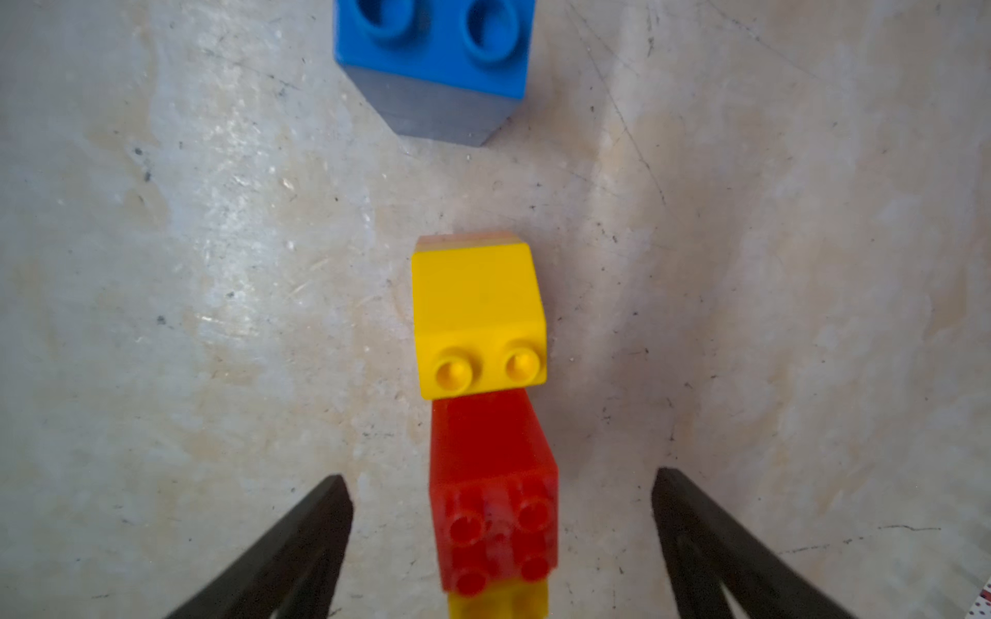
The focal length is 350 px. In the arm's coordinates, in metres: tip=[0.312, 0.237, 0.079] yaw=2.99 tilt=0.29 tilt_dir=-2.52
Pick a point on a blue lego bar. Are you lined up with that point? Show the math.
Blue lego bar: at (435, 59)
Spot straight below the gripper: (501, 501)
Offset right in the picture: about -0.015 m
Offset up in the picture: about 0.097 m
Picture right, in the arm's axes = (cos(yaw), sin(yaw)) = (cos(2.99), sin(2.99)) = (-0.989, 0.151)
Picture up, in the arm's axes = (-sin(yaw), cos(yaw)) = (-0.151, -0.989)
Move = offset right * picture right + offset up * picture up = -0.015 * (-0.989, 0.151) + 0.097 * (-0.151, -0.989) = (0.000, -0.098) m
Goal = tip + move = (0.312, 0.237) + (0.000, -0.098) = (0.312, 0.139) m
Distance to move = sqrt(0.000^2 + (-0.098)^2) = 0.098 m
Lined up (within 0.02 m)? 0.098 >= 0.02, so no
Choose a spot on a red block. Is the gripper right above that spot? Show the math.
Red block: at (493, 467)
Spot straight below the gripper: (501, 501)
Offset right in the picture: about -0.003 m
Offset up in the picture: about 0.016 m
Picture right, in the arm's axes = (cos(yaw), sin(yaw)) = (cos(2.99), sin(2.99)) = (-0.989, 0.151)
Picture up, in the arm's axes = (-sin(yaw), cos(yaw)) = (-0.151, -0.989)
Move = offset right * picture right + offset up * picture up = -0.003 * (-0.989, 0.151) + 0.016 * (-0.151, -0.989) = (0.001, -0.016) m
Goal = tip + move = (0.312, 0.237) + (0.001, -0.016) = (0.313, 0.221) m
Distance to move = sqrt(0.001^2 + (-0.016)^2) = 0.016 m
Lined up (within 0.02 m)? 0.016 < 0.02, so yes
